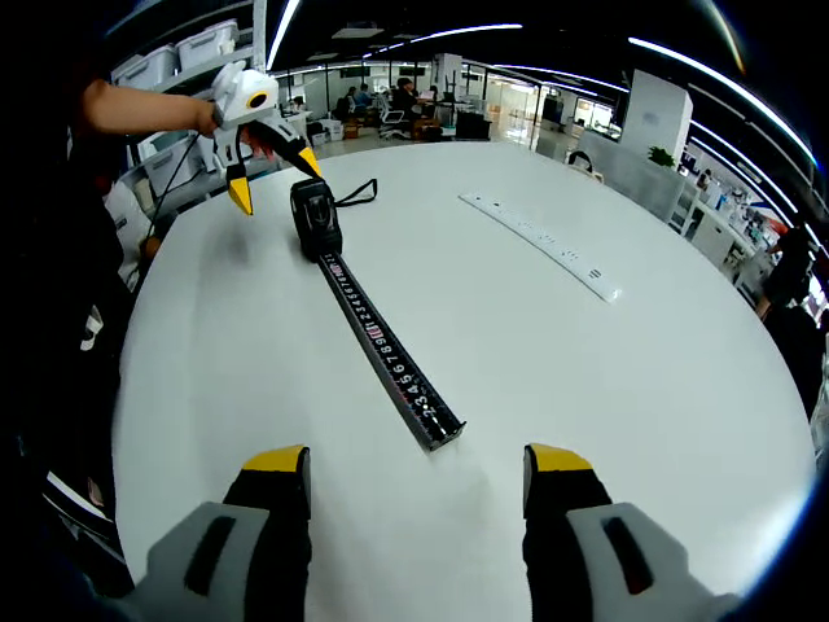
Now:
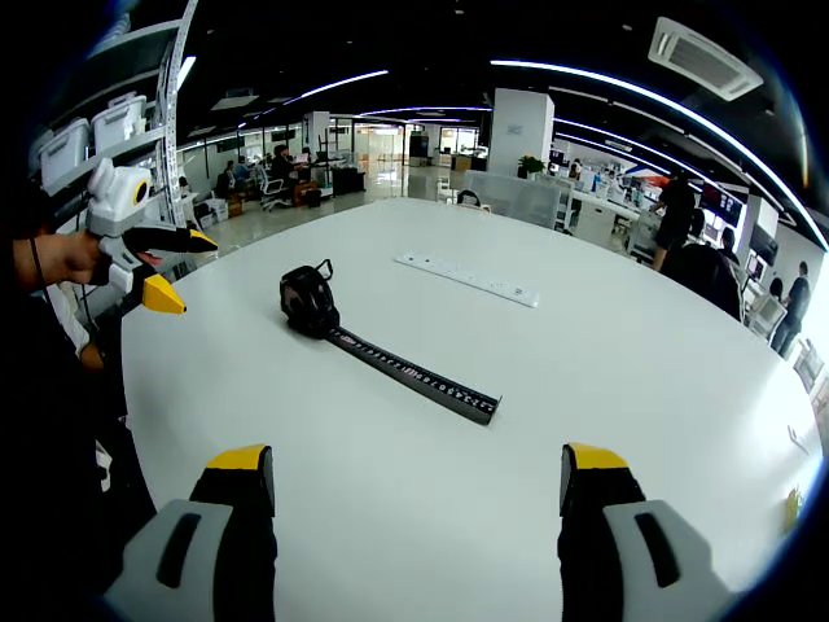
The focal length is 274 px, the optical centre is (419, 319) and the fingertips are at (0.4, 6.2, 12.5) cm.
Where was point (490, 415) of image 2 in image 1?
[440, 441]
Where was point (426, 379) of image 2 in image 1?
[387, 348]
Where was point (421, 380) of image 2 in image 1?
[380, 349]
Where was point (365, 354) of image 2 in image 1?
[342, 291]
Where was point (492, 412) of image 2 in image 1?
[446, 438]
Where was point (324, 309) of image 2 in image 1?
[321, 227]
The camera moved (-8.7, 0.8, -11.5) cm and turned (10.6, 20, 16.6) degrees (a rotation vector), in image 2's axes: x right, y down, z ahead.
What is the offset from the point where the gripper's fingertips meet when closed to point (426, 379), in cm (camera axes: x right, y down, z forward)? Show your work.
Match in image 1: (387, 348)
Lens distortion: small
Without the rotation = (387, 348) rotated by (-10.6, -20, -16.6) degrees = (299, 431)
Parallax in x = 299 − 426 = -127 px
Pixels from centre = 299 − 419 = -120 px
Depth = (focal length × move right − pixels from centre × move ahead) ÷ parallax = (274 × (-8.7) − (-120) × (-11.5)) ÷ (-127) = (-2383.8 − 1380) ÷ (-127) = -3763.8 ÷ (-127) = 29.6 cm
Right of the camera = (x − centre x) × depth ÷ focal length = (426 − 419) × 29.6 ÷ 274 = 0.8 cm
Down from the camera = (y − centre y) × depth ÷ focal length = (379 − 319) × 29.6 ÷ 274 = 6.5 cm
From the fingertips = (right, down, depth) − fingertips = (0.8, 6.5, 29.6) − (0.4, 6.2, 12.5) = (0.4, 0.3, 17.1) cm
Between the fingers? no
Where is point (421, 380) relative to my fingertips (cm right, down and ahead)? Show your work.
Match in image 1: (380, 349)
Lens distortion: small
Without the rotation = (380, 349) rotated by (-10.6, -20, -16.6) degrees = (290, 436)
Parallax in x = 290 − 421 = -131 px
Pixels from centre = 290 − 419 = -129 px
Depth = (focal length × move right − pixels from centre × move ahead) ÷ parallax = (274 × (-8.7) − (-129) × (-11.5)) ÷ (-131) = (-2383.8 − 1483.5) ÷ (-131) = -3867.3 ÷ (-131) = 29.5 cm
Right of the camera ≈ 0.3 cm
Down from the camera ≈ 6.7 cm
From the fingertips = (right, down, depth) − fingertips = (0.3, 6.7, 29.5) − (0.4, 6.2, 12.5) = (-0.1, 0.5, 17.0) cm
Between the fingers? no
